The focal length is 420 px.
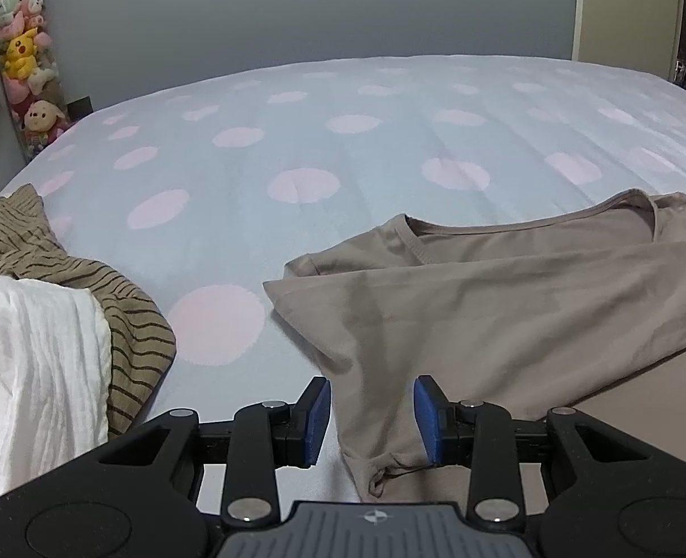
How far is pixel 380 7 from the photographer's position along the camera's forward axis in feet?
4.572

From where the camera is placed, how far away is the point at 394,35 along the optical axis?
1.460 m

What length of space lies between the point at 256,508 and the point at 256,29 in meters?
1.708

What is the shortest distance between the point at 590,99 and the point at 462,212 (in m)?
0.543

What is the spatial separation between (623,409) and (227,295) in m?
0.263

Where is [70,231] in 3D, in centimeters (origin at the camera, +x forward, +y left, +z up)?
(38.6, 29.6, 5.2)

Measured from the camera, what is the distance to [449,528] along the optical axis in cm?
5.6

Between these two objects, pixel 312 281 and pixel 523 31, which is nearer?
pixel 312 281

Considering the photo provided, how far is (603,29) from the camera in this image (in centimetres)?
136.0

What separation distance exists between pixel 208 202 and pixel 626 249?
1.249 ft

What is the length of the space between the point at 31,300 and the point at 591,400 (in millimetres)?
321

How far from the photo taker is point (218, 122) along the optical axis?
23.26 inches

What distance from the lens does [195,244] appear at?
339 millimetres

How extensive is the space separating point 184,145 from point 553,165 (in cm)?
46.7

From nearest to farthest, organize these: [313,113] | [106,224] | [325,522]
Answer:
[325,522] → [106,224] → [313,113]

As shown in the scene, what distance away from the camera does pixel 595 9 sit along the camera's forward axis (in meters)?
1.308

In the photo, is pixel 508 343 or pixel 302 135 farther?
pixel 302 135

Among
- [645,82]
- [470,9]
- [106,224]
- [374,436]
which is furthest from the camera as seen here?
[470,9]

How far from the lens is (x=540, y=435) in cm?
8.8

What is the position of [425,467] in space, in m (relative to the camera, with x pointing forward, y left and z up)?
(0.181, -0.038, -0.088)

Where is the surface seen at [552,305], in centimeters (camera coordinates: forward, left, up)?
(25.2, -13.7, -1.7)

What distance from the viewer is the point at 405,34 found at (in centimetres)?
146.0

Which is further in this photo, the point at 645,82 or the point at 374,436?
the point at 645,82
